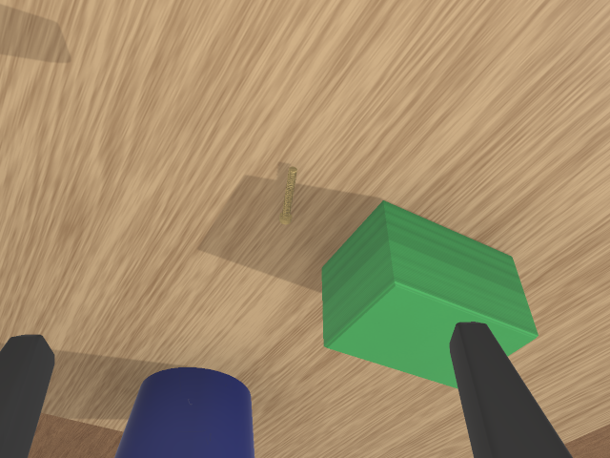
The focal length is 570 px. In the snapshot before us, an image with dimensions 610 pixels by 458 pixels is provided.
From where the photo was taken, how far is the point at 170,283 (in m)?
0.240

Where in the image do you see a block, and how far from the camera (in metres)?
(418,294), 0.181 metres

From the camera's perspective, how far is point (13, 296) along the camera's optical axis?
246 millimetres

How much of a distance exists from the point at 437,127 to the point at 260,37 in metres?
0.063

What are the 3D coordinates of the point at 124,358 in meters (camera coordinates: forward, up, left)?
(0.283, -0.064, 0.090)

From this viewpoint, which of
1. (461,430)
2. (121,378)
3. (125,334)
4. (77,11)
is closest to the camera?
(77,11)

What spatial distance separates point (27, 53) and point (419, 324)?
14.8 centimetres

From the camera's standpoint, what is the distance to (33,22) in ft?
0.513

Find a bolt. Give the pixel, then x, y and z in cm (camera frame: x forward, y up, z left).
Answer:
[288, 197], at (19.9, 1.1, 0.6)

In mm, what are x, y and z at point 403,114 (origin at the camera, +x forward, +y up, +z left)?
(178, 36, -31)

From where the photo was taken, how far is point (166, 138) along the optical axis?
0.606ft

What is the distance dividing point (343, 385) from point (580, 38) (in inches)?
8.13

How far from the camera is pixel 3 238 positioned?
21.9cm

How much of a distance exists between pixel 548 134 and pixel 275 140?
0.088m

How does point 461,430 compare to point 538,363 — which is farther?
point 461,430

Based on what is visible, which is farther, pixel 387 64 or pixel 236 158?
pixel 236 158

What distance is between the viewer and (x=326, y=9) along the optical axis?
15.3 cm

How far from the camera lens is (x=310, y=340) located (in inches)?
10.66

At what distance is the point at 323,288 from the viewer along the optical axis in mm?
222
